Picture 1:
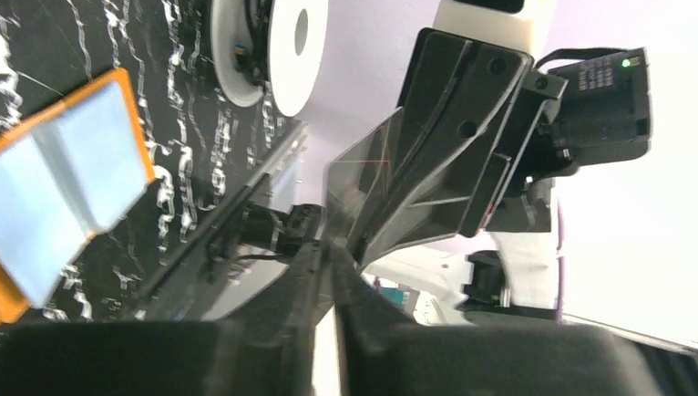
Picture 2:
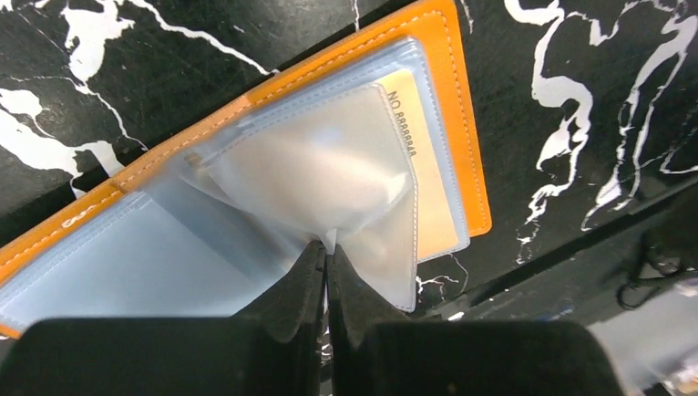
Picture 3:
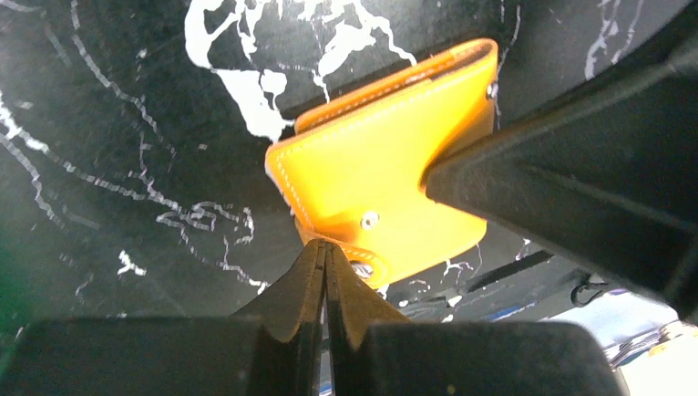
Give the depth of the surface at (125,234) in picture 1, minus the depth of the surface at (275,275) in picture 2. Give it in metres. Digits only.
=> 0.20
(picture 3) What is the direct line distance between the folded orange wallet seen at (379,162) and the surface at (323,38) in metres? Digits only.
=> 0.05
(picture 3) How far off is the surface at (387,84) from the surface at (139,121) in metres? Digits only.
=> 0.08
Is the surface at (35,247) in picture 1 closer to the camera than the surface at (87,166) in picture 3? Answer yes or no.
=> No.
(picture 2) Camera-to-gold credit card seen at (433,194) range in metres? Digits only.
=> 0.14
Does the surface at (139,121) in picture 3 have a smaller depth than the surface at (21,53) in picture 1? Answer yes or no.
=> Yes.
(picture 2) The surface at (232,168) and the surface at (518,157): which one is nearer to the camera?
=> surface at (232,168)
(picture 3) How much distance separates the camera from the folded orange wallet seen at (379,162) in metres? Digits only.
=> 0.14
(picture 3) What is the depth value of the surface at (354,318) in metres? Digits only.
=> 0.08
